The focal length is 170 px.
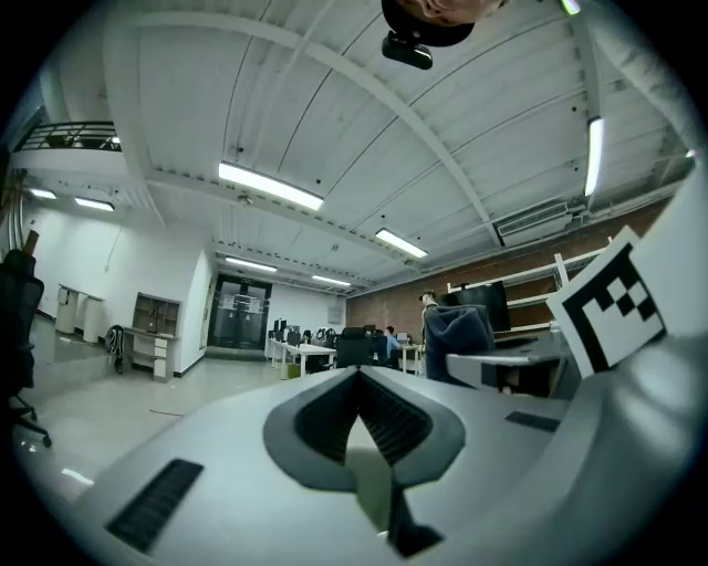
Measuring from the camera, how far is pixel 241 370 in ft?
10.370

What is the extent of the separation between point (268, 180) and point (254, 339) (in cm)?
496.3

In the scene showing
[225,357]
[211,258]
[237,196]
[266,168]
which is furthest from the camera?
[225,357]

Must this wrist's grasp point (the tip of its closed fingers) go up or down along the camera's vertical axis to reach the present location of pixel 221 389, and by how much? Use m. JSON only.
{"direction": "down", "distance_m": 1.651}

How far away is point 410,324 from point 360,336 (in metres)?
2.323

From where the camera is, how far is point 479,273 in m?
3.108

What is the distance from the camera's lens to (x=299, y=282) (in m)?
5.287

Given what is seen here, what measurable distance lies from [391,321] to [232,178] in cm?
485.1

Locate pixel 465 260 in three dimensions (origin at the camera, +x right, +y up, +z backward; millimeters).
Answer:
(2494, 530, -3359)

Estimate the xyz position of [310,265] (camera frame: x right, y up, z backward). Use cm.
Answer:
(-128.7, 51.6, -470.8)

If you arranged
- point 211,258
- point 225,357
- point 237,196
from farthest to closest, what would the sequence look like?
1. point 225,357
2. point 211,258
3. point 237,196

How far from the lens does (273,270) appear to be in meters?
3.827

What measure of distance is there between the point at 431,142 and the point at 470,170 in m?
0.810

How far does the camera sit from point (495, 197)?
1.898 meters

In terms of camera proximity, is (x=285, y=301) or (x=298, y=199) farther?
(x=285, y=301)

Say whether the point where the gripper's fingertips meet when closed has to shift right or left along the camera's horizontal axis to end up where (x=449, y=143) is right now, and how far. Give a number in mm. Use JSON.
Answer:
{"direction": "right", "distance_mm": 1005}

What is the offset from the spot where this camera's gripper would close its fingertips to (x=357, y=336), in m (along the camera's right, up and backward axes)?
(0.039, -0.776, -2.423)

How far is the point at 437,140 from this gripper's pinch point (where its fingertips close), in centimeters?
203.6

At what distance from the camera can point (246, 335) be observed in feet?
15.142

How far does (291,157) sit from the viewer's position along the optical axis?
5.207 feet

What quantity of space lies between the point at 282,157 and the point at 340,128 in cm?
74.6

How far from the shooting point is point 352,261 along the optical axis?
4.414m

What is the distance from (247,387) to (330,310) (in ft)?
11.835

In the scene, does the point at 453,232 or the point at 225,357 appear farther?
the point at 225,357

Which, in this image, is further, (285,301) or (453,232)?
(285,301)

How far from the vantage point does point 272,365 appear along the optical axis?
13.308ft

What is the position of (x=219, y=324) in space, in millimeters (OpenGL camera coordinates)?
(-4131, -1250, -4207)
